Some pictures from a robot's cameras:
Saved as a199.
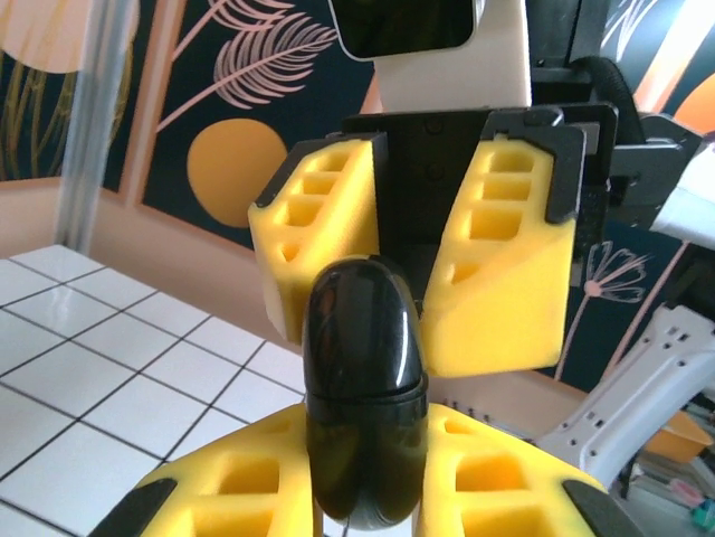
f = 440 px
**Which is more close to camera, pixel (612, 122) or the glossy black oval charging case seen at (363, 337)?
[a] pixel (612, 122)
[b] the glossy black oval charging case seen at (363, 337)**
b

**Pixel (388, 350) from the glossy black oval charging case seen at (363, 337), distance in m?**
0.004 meters.

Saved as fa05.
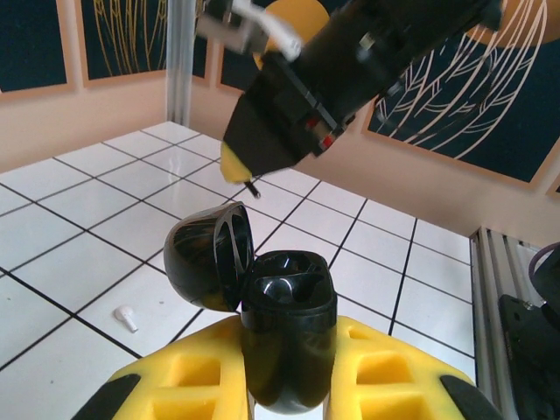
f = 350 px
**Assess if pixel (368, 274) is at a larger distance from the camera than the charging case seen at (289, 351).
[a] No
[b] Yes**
b

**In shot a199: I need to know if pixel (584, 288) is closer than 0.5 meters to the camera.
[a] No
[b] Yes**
a

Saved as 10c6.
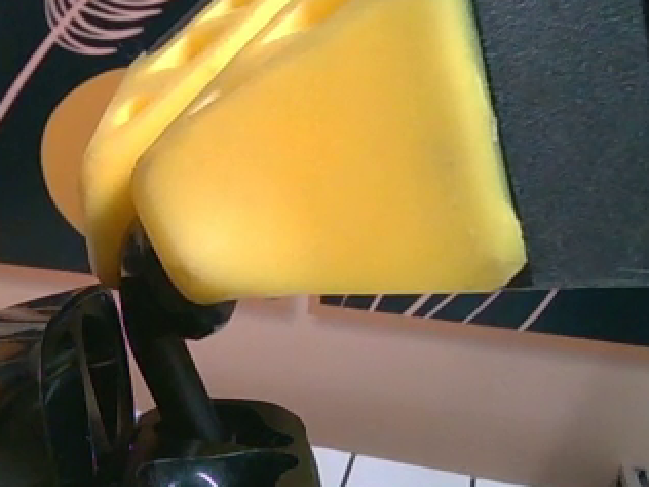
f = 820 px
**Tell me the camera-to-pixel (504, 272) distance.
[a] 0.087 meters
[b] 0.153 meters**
a

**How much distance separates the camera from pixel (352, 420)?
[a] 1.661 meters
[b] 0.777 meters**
b

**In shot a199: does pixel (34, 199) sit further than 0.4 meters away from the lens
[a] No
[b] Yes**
b

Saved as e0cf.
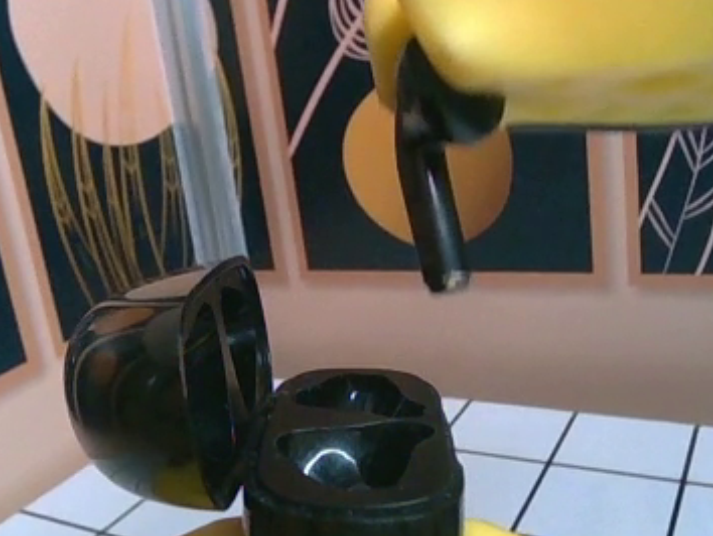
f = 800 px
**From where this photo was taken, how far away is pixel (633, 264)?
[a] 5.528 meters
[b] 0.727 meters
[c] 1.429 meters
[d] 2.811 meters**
b

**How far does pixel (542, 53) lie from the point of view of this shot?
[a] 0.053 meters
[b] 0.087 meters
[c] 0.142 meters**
b

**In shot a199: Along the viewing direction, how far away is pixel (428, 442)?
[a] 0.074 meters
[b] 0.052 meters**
a

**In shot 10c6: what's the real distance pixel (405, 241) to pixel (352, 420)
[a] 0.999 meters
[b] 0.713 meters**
b

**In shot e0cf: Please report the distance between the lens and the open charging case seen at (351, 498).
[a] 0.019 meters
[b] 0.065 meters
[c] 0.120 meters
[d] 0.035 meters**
b

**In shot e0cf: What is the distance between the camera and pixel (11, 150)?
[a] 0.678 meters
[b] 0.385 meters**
a

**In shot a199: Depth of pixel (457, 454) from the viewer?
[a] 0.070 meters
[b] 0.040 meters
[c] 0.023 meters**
a

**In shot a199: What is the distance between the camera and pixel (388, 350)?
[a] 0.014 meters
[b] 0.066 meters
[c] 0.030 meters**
b

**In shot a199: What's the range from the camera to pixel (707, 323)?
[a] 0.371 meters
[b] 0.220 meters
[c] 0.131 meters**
a

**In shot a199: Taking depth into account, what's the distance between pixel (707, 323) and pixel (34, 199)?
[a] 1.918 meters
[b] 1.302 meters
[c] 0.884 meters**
c

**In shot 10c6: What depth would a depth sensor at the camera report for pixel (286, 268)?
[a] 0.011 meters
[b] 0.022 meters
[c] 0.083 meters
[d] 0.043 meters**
c

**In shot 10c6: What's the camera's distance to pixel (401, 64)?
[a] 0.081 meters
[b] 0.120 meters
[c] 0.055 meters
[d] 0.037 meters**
a

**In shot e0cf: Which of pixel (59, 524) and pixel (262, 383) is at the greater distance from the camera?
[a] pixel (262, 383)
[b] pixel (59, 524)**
b

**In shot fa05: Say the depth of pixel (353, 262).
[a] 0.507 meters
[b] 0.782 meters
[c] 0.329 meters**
a

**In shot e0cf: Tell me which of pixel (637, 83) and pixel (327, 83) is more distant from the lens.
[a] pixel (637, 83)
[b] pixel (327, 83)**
b

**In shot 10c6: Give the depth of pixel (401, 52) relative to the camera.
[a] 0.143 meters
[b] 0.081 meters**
b

